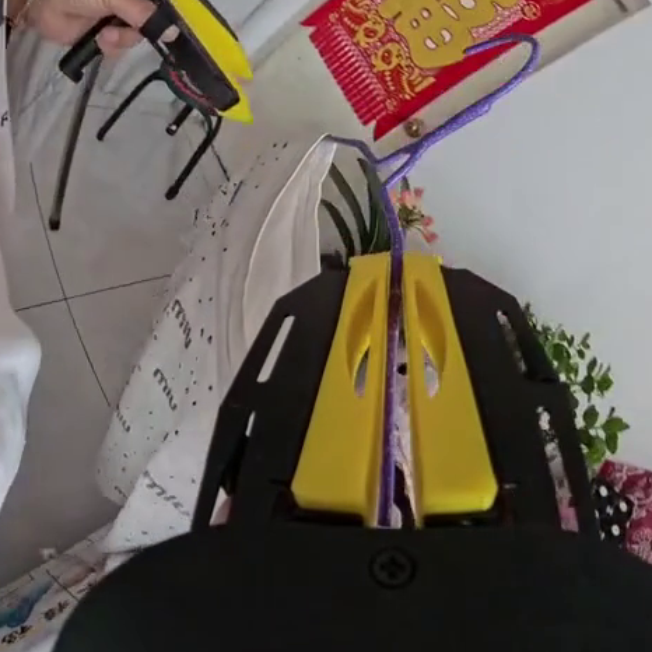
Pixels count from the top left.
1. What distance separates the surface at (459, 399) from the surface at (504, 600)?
about 3.9 centimetres
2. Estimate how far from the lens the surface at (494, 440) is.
about 6.6 centimetres
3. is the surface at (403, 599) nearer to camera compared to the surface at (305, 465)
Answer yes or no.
yes
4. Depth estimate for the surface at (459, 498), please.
about 6.1 centimetres
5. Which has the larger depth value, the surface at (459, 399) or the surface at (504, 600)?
the surface at (459, 399)
